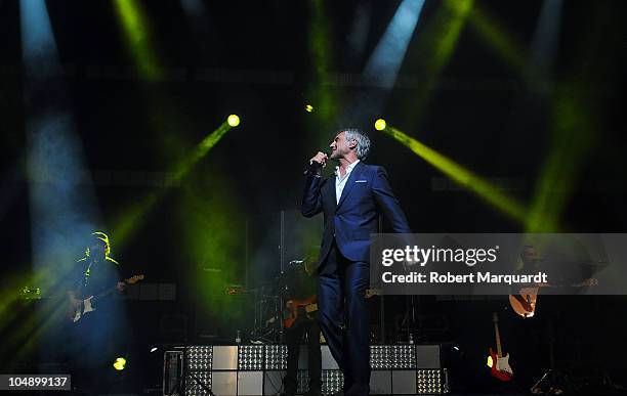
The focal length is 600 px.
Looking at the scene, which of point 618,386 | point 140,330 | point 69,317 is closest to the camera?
point 618,386

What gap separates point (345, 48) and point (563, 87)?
3.27 meters

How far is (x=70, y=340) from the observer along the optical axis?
6.82 meters

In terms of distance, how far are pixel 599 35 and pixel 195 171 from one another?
20.3ft

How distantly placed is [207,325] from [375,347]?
10.4ft

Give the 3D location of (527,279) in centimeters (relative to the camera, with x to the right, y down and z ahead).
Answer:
(269, 103, 760)

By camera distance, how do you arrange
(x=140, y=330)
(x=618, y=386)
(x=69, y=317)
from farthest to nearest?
(x=140, y=330) > (x=69, y=317) > (x=618, y=386)

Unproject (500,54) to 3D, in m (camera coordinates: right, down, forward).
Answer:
(2.70, -2.07, 8.72)

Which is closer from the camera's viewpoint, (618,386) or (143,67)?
(618,386)

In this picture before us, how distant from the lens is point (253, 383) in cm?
529

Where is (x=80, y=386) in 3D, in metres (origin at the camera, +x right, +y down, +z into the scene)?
(-2.56, 2.07, 6.62)

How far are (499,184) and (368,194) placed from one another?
22.6 feet

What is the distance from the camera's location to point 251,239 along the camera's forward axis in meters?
9.71

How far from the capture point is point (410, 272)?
858cm

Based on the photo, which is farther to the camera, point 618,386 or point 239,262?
point 239,262

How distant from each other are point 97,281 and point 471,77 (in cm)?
605

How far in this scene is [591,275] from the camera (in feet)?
26.6

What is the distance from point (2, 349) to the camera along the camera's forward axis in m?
7.23

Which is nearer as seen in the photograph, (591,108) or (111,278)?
(111,278)

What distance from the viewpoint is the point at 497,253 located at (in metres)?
9.57

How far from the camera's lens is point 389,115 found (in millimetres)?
9344

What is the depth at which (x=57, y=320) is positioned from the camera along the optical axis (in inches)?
273

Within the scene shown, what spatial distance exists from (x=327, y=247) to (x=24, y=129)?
684cm
